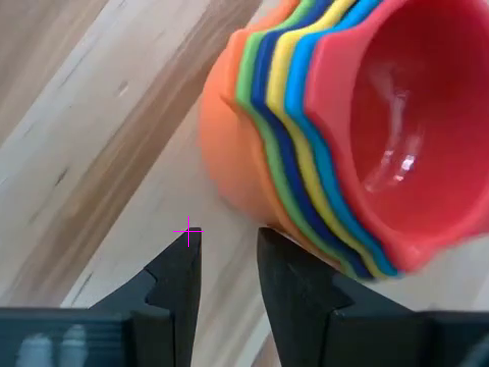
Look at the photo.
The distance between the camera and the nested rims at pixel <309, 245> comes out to 9.4 centimetres.
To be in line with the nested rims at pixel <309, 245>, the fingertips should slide 2.0 centimetres to the right.
